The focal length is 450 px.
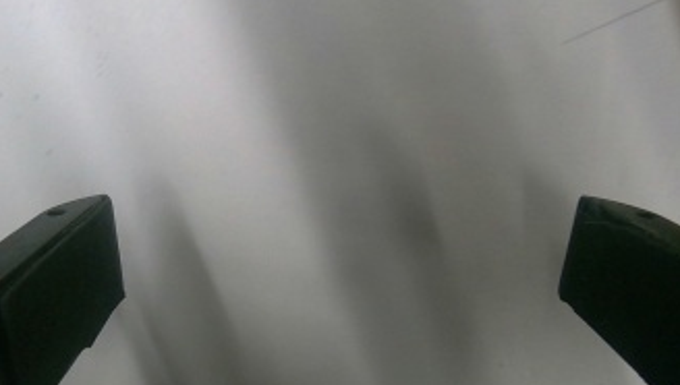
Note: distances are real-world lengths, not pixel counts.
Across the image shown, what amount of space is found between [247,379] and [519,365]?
75 mm

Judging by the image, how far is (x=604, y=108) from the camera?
0.438ft

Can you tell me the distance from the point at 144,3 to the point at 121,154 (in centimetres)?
3.8

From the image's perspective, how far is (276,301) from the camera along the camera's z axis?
0.115m

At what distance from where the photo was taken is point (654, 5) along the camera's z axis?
0.136 metres

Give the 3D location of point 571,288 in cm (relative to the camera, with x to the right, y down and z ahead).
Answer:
(4.6, 2.0, 9.5)

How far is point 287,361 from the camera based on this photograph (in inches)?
4.55

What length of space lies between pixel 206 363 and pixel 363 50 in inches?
3.55

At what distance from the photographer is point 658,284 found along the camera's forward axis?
3.01 inches

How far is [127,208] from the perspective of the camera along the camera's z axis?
4.21 inches

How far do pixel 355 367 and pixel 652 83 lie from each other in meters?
0.116

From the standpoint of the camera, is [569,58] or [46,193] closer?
[46,193]

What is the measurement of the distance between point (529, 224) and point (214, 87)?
0.092 metres

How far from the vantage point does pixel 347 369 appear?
119mm

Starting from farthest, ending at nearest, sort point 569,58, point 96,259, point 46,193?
point 569,58
point 46,193
point 96,259

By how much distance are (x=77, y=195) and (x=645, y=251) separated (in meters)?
0.117

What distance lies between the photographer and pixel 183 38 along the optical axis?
0.359ft

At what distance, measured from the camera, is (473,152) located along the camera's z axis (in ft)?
0.412

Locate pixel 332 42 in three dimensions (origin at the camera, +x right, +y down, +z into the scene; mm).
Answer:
(-2, -39, 117)

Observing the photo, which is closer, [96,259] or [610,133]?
[96,259]

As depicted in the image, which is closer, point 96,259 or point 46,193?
point 96,259

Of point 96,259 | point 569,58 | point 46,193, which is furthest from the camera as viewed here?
point 569,58

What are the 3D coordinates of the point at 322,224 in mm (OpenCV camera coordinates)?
(-5, 8, 117)
